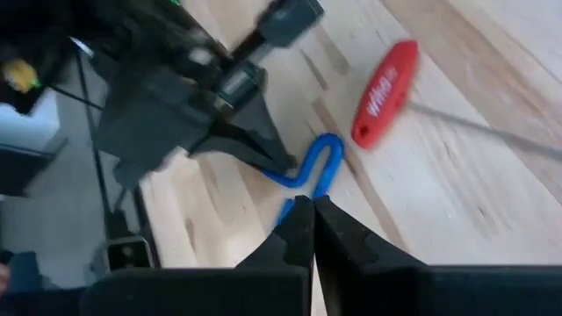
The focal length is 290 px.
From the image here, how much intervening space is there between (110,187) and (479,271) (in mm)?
2019

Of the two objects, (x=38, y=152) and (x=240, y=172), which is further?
(x=38, y=152)

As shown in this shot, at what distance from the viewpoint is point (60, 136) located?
221.2cm

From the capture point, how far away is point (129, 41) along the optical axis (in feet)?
0.50

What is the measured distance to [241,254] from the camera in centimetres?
25.2

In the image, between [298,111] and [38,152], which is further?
[38,152]

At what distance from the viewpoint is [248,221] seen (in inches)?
9.94

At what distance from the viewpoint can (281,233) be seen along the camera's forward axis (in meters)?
0.07

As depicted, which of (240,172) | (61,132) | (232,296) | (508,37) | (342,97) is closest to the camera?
(232,296)

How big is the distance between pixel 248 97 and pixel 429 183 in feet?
0.42

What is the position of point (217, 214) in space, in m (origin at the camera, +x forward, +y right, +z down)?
(0.273, -0.067, 0.054)

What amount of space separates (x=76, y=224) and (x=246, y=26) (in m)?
2.16

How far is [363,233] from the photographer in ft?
0.24

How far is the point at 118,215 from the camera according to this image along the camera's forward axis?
0.31m

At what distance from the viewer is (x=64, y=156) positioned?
2.12 m

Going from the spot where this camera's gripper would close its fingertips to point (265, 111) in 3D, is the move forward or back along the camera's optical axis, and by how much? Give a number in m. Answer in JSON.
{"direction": "forward", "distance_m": 0.086}

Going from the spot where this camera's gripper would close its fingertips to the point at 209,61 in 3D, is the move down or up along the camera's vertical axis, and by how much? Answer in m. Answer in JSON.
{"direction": "up", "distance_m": 0.074}

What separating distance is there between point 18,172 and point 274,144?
116.12 inches

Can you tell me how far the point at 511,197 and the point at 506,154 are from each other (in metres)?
0.02

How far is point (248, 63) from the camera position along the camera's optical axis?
0.17 meters

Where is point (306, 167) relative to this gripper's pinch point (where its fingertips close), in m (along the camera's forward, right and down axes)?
(0.119, 0.005, -0.012)

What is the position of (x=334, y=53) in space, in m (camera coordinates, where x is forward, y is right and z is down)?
(0.231, 0.039, -0.085)

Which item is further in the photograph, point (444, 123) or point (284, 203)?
point (284, 203)

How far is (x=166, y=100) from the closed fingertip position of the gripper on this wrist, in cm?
7.6

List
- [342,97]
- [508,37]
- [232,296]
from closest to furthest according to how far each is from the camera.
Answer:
[232,296] → [508,37] → [342,97]

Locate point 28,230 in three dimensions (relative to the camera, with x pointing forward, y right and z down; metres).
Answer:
(2.275, -2.090, 0.580)
